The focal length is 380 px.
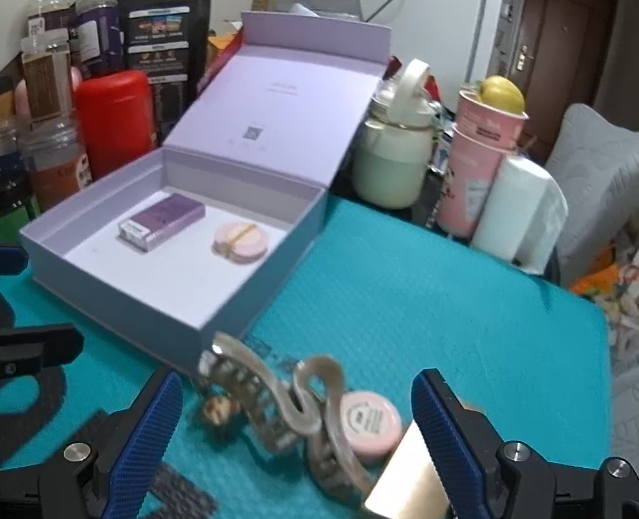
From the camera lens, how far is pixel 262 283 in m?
0.301

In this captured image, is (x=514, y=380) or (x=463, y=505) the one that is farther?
(x=514, y=380)

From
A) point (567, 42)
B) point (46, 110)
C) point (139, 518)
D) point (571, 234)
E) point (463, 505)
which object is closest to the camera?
point (463, 505)

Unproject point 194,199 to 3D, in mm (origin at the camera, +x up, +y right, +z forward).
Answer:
(75, -152, 451)

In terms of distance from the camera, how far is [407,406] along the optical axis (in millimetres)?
264

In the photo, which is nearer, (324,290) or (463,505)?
(463,505)

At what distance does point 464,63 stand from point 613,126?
1.485 ft

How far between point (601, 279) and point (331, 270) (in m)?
1.749

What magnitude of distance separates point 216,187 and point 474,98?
0.323 meters

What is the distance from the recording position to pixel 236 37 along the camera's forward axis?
19.31 inches

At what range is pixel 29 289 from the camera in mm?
295

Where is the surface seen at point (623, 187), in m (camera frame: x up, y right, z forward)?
(0.102, 0.422, 0.401)

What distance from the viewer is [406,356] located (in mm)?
301

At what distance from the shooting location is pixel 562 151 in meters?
0.721

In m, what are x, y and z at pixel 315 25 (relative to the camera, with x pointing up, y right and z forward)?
(0.321, -0.002, 0.456)

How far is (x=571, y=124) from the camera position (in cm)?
69.6

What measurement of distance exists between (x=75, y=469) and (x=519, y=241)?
460mm

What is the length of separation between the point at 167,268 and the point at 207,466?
19.9 cm

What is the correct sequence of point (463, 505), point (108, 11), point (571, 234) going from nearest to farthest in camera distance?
point (463, 505)
point (108, 11)
point (571, 234)

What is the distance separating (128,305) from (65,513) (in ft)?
0.715

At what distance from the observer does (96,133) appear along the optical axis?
38.5 cm

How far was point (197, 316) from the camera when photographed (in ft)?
1.004

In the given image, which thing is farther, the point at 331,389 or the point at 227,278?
the point at 227,278
